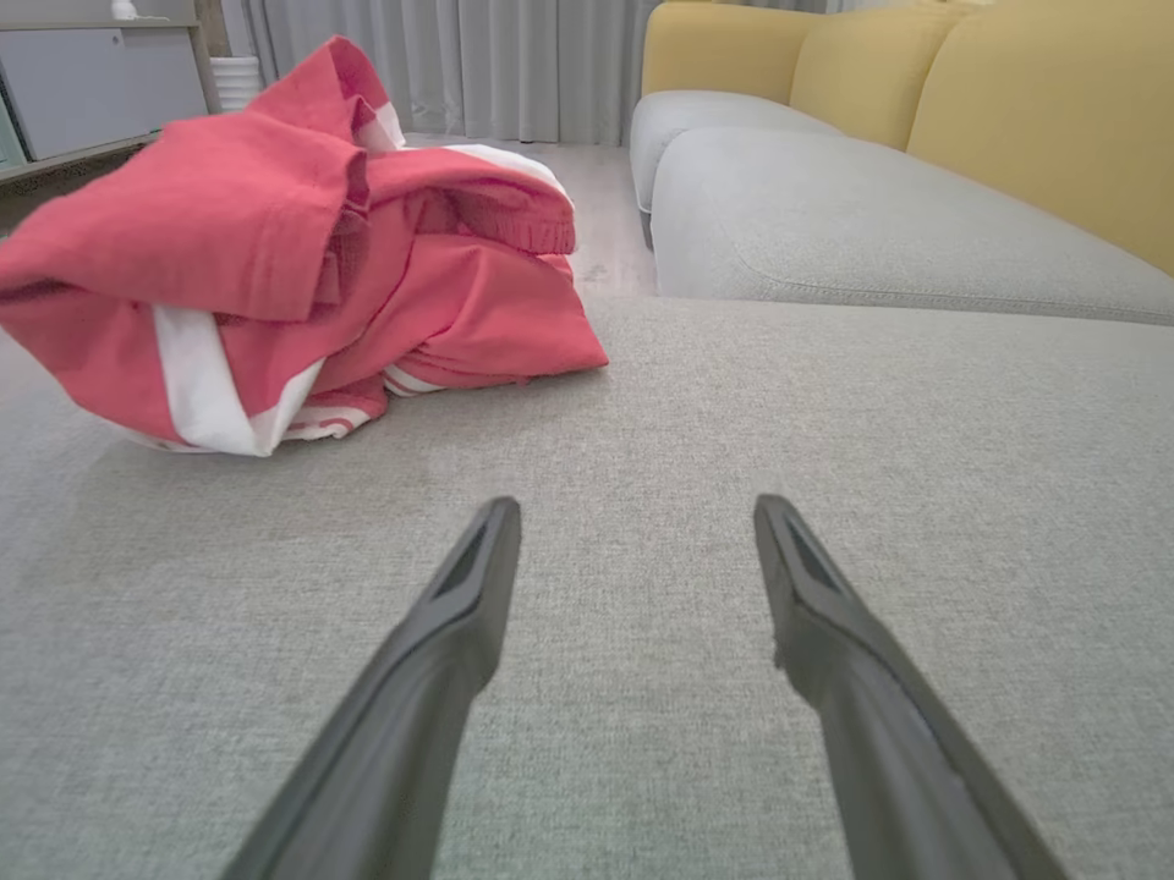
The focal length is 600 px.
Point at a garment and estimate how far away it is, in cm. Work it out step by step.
Location: (299, 270)
Endpoints: (3, 328), (553, 178)
Size in the image = √((553 - 3)² + (328 - 178)²) = 570 px
Physical size ≈ 19.4 cm
Distance = focal length · physical size / size in the image = 600 · 19.4 / 570 = 20.4 cm
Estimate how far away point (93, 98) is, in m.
1.718
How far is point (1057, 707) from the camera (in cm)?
16.0
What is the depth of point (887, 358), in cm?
32.2
